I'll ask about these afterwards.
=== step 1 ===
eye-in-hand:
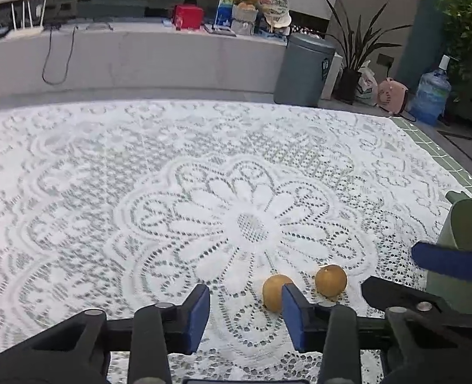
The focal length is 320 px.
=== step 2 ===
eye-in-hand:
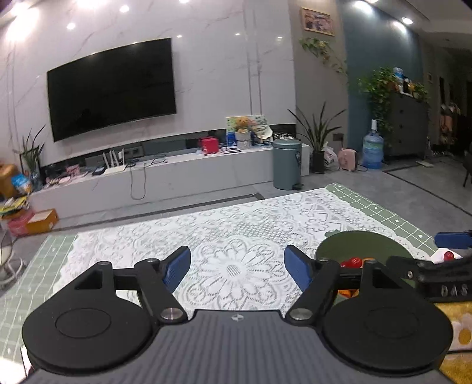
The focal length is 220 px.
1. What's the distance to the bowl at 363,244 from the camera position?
0.389 meters
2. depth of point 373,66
2.114 meters
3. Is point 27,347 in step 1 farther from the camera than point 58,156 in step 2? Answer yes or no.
no
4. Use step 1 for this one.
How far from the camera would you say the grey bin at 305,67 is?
1.546 meters
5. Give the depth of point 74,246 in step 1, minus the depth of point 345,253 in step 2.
-0.157 meters
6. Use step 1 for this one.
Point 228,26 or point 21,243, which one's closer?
point 21,243
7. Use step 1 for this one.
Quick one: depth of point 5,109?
1.237 meters
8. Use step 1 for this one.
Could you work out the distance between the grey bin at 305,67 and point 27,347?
1.676 meters
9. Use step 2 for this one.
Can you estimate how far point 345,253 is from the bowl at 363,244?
0.043 meters
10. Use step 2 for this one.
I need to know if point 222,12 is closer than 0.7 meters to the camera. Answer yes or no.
no
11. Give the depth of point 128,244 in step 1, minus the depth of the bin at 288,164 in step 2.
-1.516 meters
